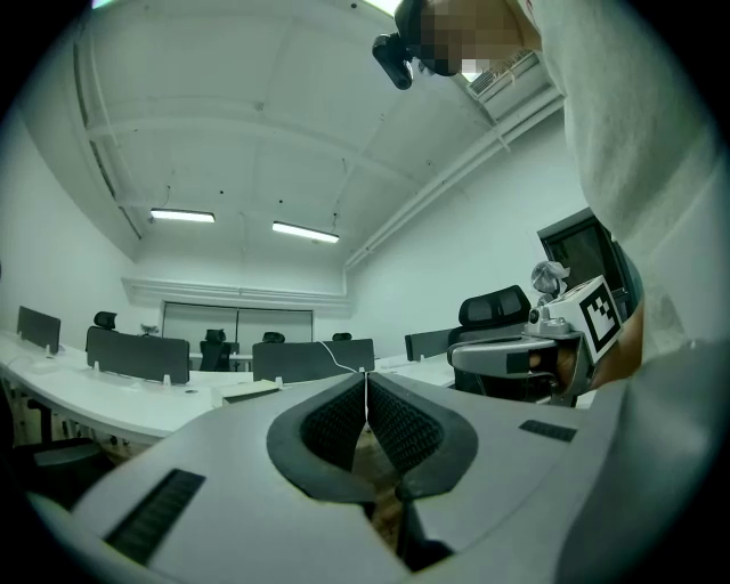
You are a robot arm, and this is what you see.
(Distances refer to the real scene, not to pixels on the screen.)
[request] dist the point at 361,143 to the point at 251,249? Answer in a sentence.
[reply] The direct distance between the point at 361,143 and the point at 251,249 works out to 321 centimetres.
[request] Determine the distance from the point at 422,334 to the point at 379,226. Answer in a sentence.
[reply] The 3D distance between the point at 422,334 and the point at 379,226 comes to 295 centimetres.
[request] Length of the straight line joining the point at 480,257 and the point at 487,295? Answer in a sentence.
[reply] Measured in 3D, the distance from the point at 480,257 to the point at 487,295 is 147 centimetres.
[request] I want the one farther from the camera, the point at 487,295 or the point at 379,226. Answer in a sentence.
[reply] Of the pair the point at 487,295 and the point at 379,226, the one farther out is the point at 379,226.
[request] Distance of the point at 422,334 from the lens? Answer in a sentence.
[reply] The camera is separated from the point at 422,334 by 150 centimetres.
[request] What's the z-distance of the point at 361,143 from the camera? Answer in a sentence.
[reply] The camera sees the point at 361,143 at a depth of 193 centimetres.
